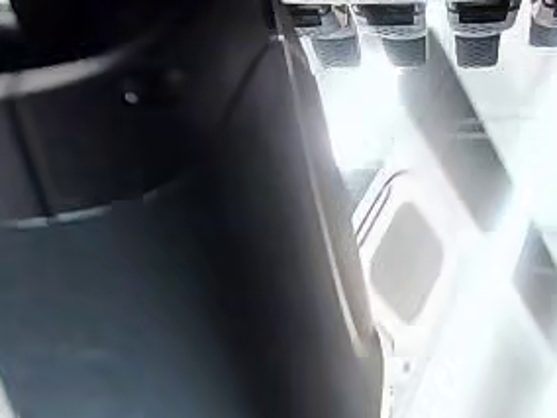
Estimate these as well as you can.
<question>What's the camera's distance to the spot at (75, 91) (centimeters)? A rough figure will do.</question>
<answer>~5 centimeters</answer>
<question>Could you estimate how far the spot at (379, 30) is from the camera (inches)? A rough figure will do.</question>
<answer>~5 inches</answer>
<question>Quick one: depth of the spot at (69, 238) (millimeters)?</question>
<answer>~53 millimeters</answer>
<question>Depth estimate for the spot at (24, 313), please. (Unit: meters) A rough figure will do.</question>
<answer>~0.06 meters</answer>
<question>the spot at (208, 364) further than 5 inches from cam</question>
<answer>no</answer>
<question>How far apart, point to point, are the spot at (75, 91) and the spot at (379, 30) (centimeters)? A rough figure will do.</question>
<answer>~9 centimeters</answer>
